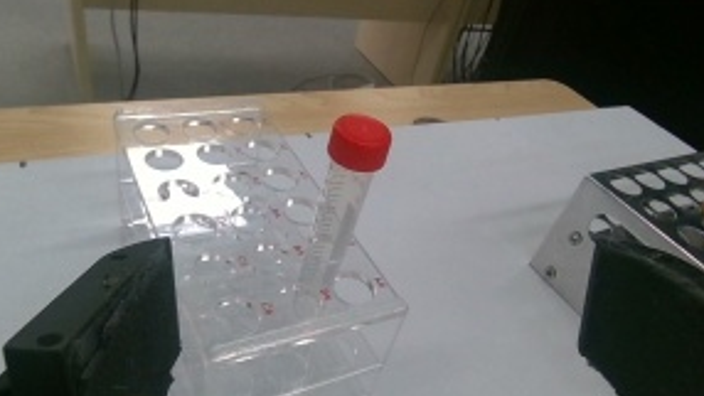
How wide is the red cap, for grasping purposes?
1.9cm
